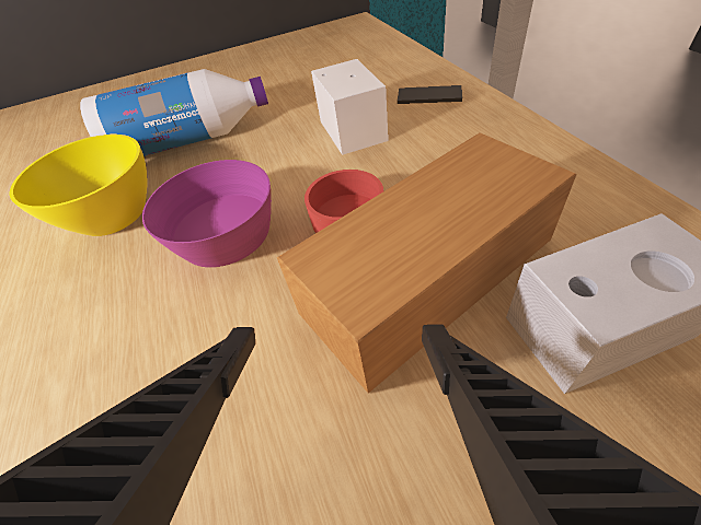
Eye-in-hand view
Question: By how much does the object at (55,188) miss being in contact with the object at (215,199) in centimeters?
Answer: 2.6

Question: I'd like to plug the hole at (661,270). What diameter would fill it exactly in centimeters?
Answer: 2.7

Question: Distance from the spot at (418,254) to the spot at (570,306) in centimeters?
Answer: 7.8

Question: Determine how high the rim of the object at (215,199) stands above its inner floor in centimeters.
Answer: 3.2

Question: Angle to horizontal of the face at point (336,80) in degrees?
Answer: 0

